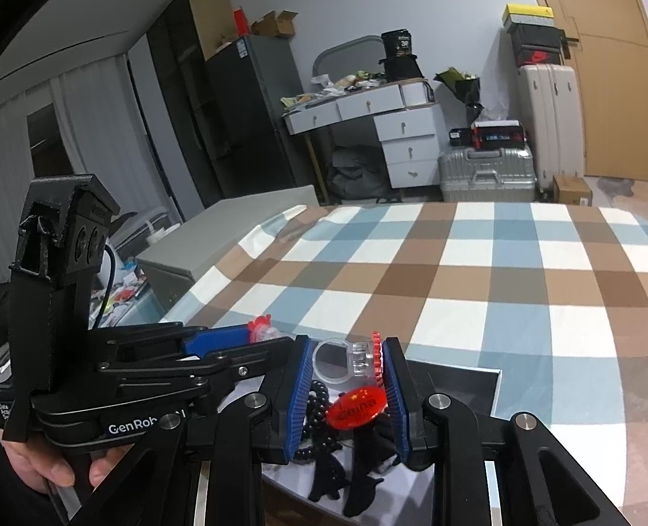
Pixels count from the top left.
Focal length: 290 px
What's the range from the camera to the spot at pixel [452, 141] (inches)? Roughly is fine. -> 50 in
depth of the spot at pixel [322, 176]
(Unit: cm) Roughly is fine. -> 206 cm
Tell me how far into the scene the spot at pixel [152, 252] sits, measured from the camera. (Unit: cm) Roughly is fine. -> 66 cm
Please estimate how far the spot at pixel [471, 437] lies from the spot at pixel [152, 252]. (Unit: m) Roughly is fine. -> 0.77 m
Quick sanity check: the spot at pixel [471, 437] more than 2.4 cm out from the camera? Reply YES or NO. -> YES
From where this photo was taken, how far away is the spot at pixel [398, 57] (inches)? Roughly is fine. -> 50 in
